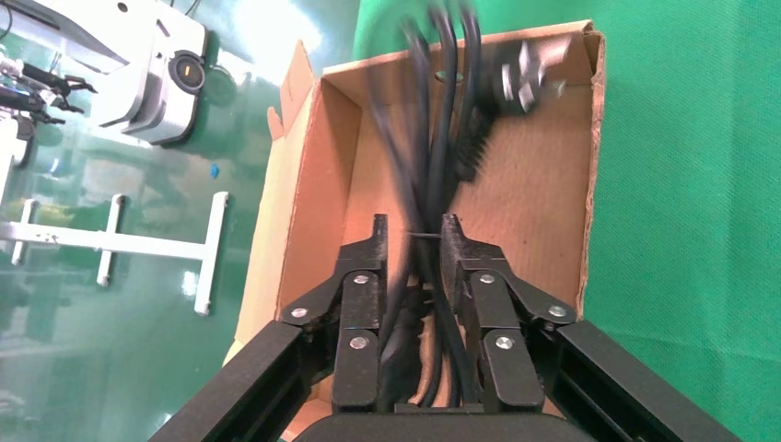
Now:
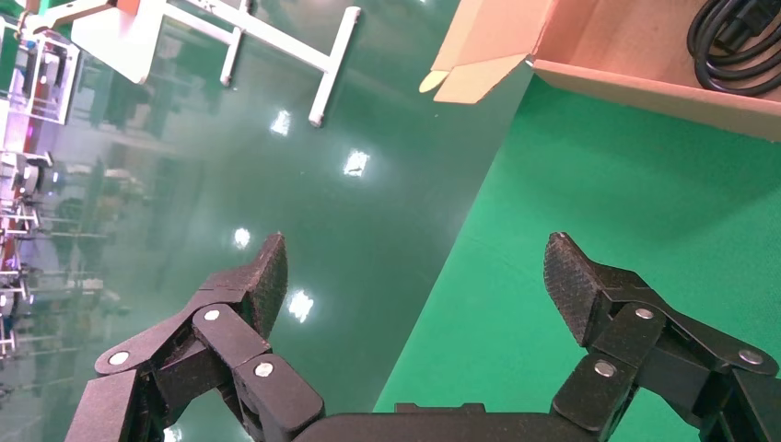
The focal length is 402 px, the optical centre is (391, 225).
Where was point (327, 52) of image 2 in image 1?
[202, 241]
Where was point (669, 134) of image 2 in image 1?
out of view
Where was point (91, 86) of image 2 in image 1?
out of view
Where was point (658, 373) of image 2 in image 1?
on the gripper
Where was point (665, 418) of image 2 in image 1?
out of view
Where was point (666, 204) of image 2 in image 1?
out of view
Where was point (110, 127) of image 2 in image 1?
out of view
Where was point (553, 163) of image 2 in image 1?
out of view
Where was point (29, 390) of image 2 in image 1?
out of view
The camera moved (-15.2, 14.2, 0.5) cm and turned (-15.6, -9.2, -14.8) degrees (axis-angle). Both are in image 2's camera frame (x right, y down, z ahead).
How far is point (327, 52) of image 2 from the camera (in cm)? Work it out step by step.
Same point in image 1: (202, 241)
Lens distortion: small
With the camera's turn undone = (202, 241) rotated by (15.6, 9.2, 14.8) degrees = (286, 93)
Shift in x = 286 - 327 = -41 px
Pixels from centre = 286 - 391 = -105 px
Depth = (focal length * move right - pixels from centre * move ahead) / shift = (402 * (-15.2) - (-105) * 0.5) / (-41) = (-6110.4 - (-52.5)) / (-41) = -6057.9 / (-41) = 147.8 cm
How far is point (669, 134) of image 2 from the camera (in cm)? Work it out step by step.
Same point in image 1: out of view, so can't triangulate
Depth by eye ≈ 27.4 cm
